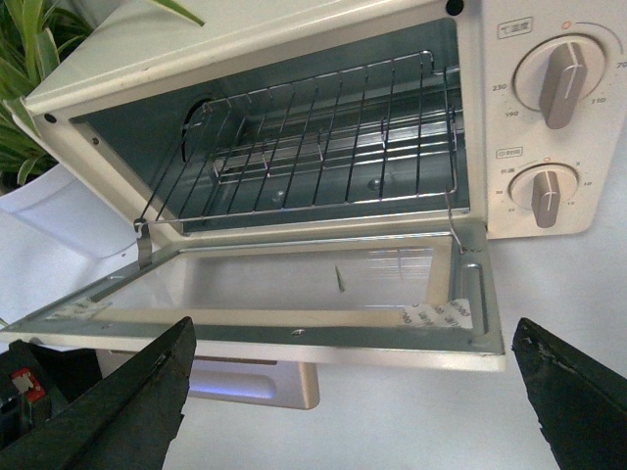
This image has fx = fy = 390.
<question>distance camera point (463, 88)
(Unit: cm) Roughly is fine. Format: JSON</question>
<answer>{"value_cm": 19}</answer>
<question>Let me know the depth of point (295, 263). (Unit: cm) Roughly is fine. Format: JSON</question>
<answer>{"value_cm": 36}</answer>
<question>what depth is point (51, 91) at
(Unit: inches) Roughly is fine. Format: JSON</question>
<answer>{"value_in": 10}</answer>
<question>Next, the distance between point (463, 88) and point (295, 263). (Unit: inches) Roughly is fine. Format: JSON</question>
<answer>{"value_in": 8}</answer>
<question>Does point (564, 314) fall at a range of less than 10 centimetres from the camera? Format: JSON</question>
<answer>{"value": false}</answer>
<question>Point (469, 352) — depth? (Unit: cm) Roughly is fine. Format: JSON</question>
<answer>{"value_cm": 14}</answer>
